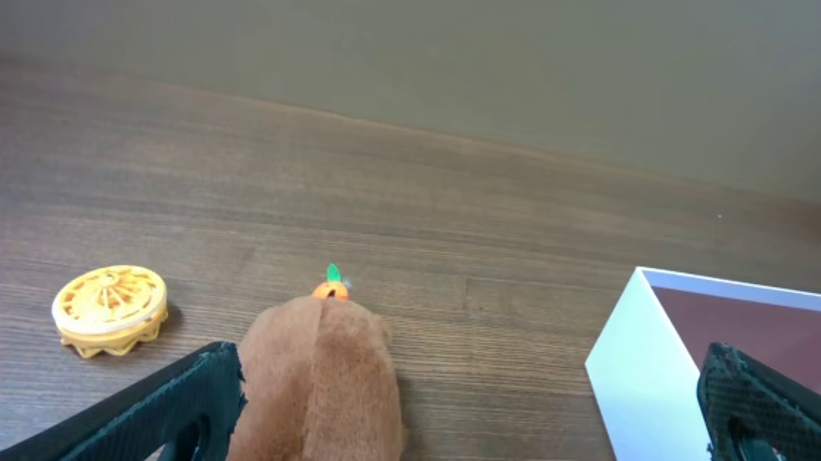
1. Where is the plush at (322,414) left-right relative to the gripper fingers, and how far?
left: 57 mm
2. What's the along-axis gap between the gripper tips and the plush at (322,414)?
55 mm
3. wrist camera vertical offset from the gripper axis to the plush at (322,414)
down: 82 mm
